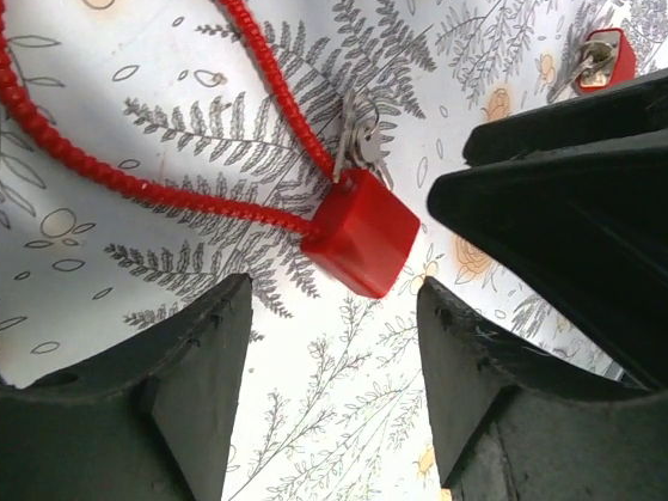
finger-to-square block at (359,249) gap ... 2.1 centimetres
